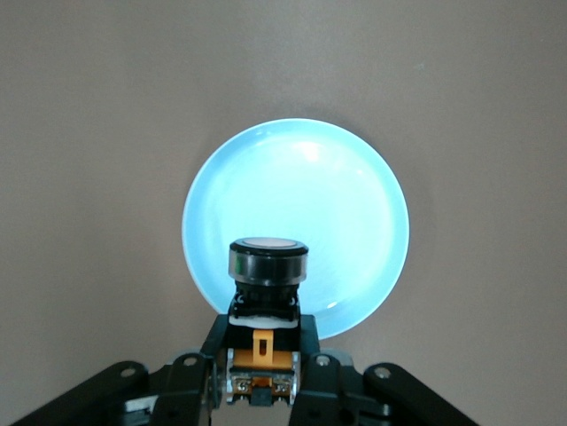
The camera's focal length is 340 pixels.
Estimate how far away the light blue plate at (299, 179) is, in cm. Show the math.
True size ≈ 18.3 cm
Opposite edges: (188, 196), (406, 251)
Size in the image = √((406 - 188)² + (251 - 196)²) = 225 px
Depth = focal length × true size / size in the image = 340 × 18.3 / 225 = 27.7 cm
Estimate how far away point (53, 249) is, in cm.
30.3
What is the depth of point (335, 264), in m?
0.30
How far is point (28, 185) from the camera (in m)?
0.29
